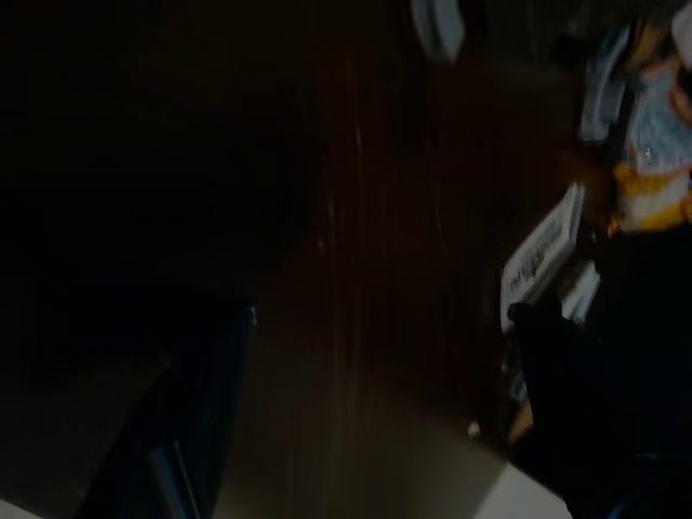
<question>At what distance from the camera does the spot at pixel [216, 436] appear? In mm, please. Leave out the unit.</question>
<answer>80</answer>
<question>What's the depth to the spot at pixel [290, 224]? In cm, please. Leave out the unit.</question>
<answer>10.2</answer>
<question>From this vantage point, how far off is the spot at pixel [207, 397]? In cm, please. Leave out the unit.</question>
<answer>7.4</answer>
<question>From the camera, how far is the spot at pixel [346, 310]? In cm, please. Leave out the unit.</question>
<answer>12.8</answer>
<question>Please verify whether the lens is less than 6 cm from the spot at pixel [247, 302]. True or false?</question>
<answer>False.</answer>
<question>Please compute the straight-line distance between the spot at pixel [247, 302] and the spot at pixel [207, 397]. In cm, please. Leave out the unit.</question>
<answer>2.8</answer>
